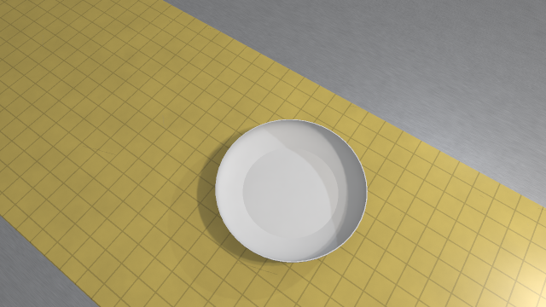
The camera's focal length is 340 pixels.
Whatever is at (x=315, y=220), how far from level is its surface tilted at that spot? 0°
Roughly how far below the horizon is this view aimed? 64°
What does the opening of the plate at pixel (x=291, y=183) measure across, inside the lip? 23.1 cm
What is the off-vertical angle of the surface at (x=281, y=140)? 70°
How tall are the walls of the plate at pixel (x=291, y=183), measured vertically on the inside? 3.0 cm
